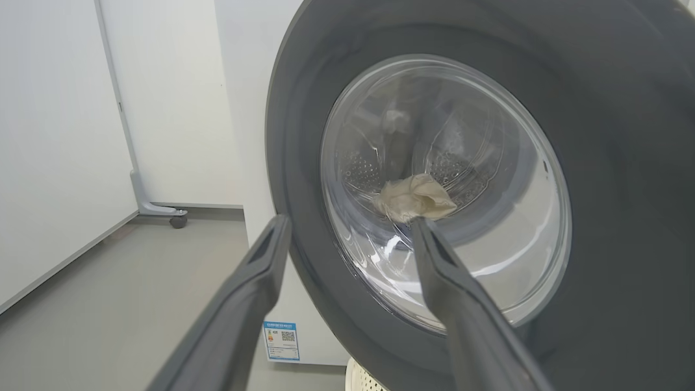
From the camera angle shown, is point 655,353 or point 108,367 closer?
point 655,353

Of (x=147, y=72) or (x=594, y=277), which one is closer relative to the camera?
(x=594, y=277)

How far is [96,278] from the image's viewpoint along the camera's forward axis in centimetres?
96.6

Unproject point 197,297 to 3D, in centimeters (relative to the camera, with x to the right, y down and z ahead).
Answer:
(-40.6, 27.8, 87.6)

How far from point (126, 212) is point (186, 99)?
18.71 inches

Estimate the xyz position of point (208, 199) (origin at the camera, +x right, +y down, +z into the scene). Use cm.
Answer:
(-52.7, 1.6, 121.0)

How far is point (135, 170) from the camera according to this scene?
117.3cm

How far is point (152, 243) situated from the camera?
1139 mm

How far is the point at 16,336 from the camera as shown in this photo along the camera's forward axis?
0.764 m

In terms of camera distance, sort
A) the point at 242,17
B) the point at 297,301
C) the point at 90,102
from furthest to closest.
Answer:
the point at 90,102 → the point at 297,301 → the point at 242,17

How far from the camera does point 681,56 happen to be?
0.141 meters

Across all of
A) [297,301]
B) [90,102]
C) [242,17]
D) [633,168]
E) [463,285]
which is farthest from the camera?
[90,102]

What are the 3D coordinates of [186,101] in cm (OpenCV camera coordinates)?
(-54.0, -31.4, 104.7)

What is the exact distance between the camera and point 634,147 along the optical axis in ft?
0.565

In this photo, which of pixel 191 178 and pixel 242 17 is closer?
pixel 242 17

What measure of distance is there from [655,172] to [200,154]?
1193 mm

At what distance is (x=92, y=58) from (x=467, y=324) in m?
1.270

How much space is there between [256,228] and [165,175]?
84.5cm

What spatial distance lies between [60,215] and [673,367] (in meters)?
1.238

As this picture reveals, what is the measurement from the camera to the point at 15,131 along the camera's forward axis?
74.5 cm

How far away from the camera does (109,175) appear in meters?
1.056

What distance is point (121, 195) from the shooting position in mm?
1121

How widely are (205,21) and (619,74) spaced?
1057mm
